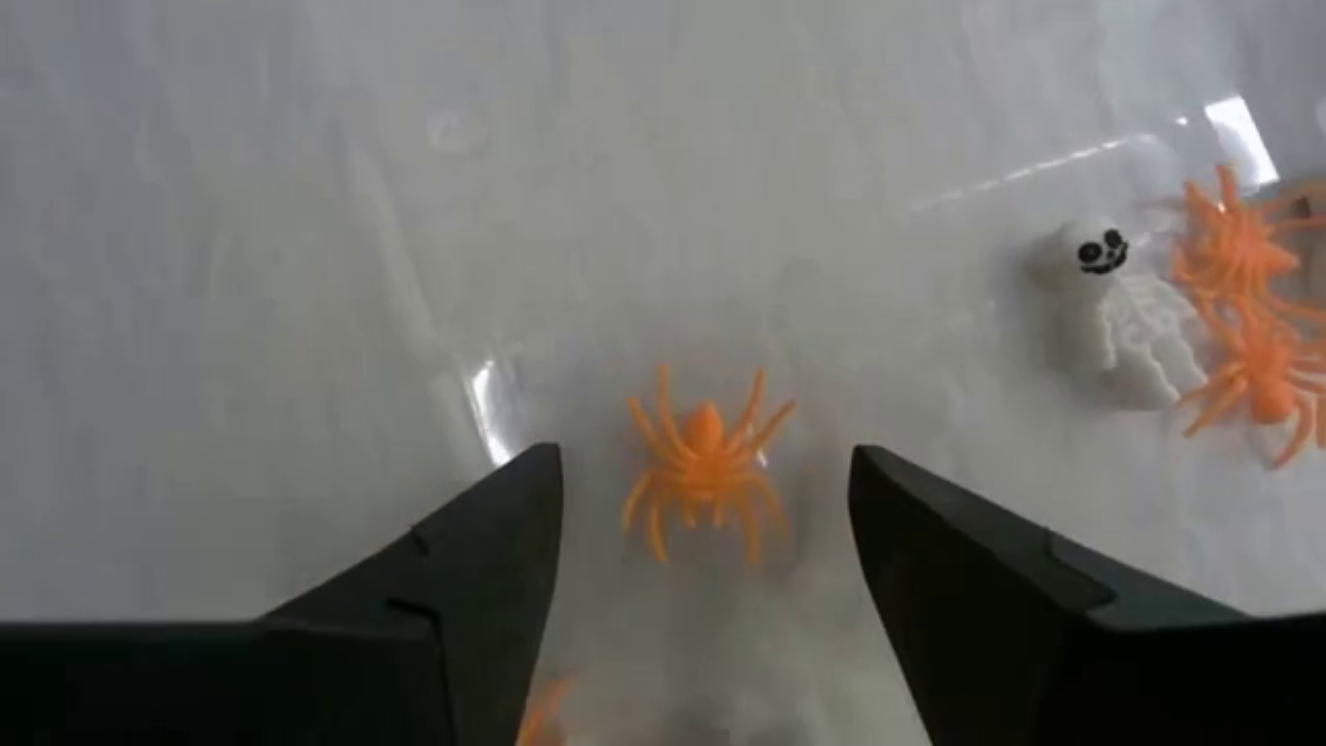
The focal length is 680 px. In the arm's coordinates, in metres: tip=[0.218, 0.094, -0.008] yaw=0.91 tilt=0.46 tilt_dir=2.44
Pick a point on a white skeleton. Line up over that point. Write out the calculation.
White skeleton: pixel (1121, 309)
Going straight down, the gripper lands at: (724, 483)
Offset right in the image ≈ 0.066 m
Offset up in the image ≈ 0.029 m
Image right, in the arm's axes = (cos(yaw), sin(yaw)) = (cos(0.91), sin(0.91)) = (0.614, 0.790)
Image up, in the arm's axes = (-sin(yaw), cos(yaw)) = (-0.790, 0.614)
Move = offset right × image right + offset up × image up = 0.066 × (0.614, 0.790) + 0.029 × (-0.790, 0.614) = (0.018, 0.070) m
Goal = tip + move = (0.218, 0.094) + (0.018, 0.070) = (0.236, 0.164) m
Distance to move = √(0.018² + 0.070²) = 0.072 m
Lined up before moving (within 0.02 m)? 0.072 ≥ 0.02, so no
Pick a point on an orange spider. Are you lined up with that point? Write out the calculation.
Orange spider: pixel (701, 473)
Going straight down, the gripper lands at: (724, 483)
Offset right in the image ≈ -0.004 m
Offset up in the image ≈ 0.002 m
Image right, in the arm's axes = (cos(yaw), sin(yaw)) = (cos(0.91), sin(0.91)) = (0.614, 0.790)
Image up, in the arm's axes = (-sin(yaw), cos(yaw)) = (-0.790, 0.614)
Move = offset right × image right + offset up × image up = -0.004 × (0.614, 0.790) + 0.002 × (-0.790, 0.614) = (-0.004, -0.002) m
Goal = tip + move = (0.218, 0.094) + (-0.004, -0.002) = (0.214, 0.092) m
Distance to move = √((-0.004)² + (-0.002)²) = 0.004 m
Lined up (within 0.02 m)? 0.004 < 0.02, so yes
